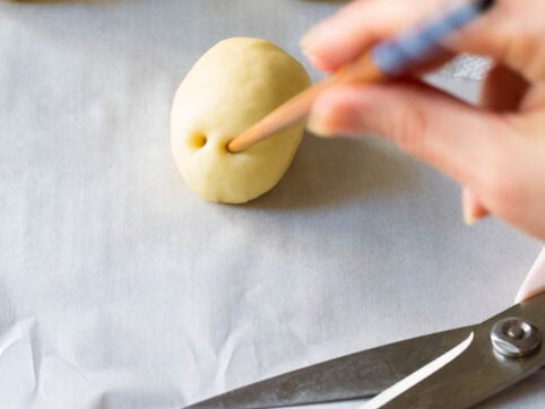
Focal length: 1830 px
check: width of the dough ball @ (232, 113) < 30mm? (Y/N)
N.
